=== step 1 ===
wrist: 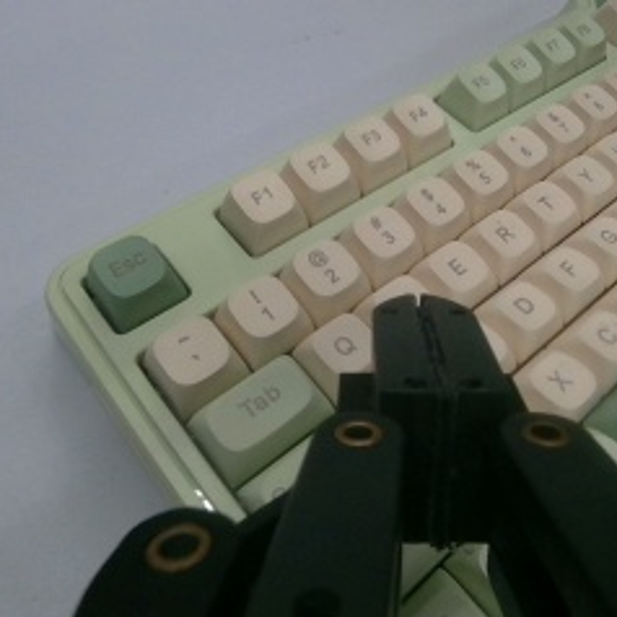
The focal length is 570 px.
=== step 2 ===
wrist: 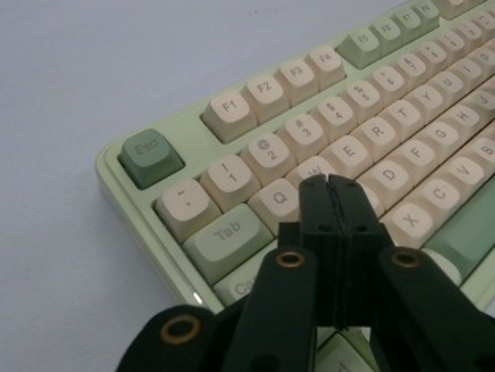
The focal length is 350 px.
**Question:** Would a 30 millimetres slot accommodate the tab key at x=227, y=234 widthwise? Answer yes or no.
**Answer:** Yes

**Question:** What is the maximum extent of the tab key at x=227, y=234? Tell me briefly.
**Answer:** About 27 millimetres, I think.

